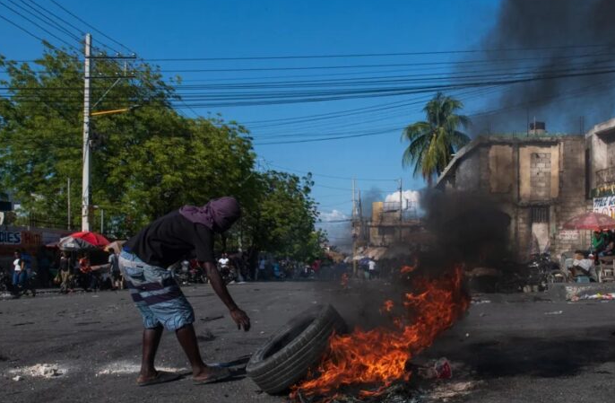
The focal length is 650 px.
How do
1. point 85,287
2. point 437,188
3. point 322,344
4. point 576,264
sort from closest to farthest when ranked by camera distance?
1. point 322,344
2. point 437,188
3. point 576,264
4. point 85,287

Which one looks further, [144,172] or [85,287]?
[144,172]

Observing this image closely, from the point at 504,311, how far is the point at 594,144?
5.86 meters

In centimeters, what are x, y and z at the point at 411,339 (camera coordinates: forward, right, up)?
(551, 88, -117)

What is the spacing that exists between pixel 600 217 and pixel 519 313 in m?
10.4

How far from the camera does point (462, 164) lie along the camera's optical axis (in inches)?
381

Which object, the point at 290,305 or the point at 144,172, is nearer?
the point at 290,305

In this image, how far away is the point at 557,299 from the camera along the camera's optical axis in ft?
51.6

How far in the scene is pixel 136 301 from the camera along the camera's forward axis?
221 inches

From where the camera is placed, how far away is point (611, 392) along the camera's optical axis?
4840mm

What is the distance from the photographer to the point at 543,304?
1368cm

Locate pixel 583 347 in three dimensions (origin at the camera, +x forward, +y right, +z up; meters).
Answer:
(6.87, 2.90, -1.54)

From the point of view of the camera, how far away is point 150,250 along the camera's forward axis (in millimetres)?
5532

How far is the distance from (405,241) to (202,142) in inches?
1045

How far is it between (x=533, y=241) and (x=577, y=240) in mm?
16969

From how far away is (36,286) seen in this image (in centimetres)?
2666

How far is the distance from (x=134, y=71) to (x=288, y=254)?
39.4 m

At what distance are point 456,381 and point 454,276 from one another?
1411mm

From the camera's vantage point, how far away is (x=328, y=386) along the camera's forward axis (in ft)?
15.9

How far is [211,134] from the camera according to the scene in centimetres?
3371

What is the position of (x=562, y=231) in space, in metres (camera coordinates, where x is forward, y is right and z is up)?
(22.95, 8.98, -1.04)

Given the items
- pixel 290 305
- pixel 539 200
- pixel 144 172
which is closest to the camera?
pixel 539 200

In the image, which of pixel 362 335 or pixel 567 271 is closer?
pixel 362 335
